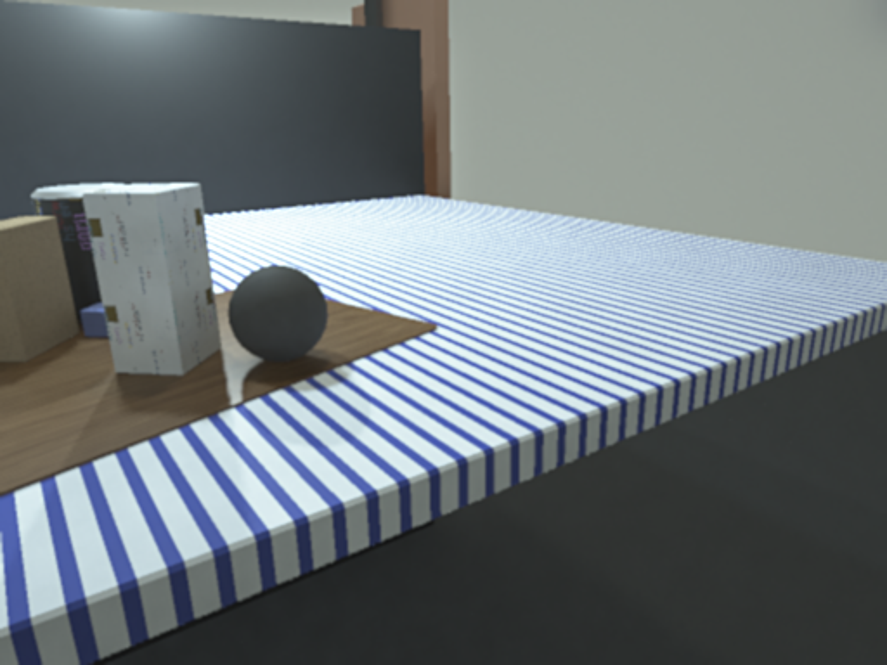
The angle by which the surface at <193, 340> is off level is 90°.
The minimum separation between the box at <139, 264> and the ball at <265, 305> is 0.02 m.
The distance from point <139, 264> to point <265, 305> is 0.08 m.
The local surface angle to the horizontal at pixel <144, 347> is 90°.
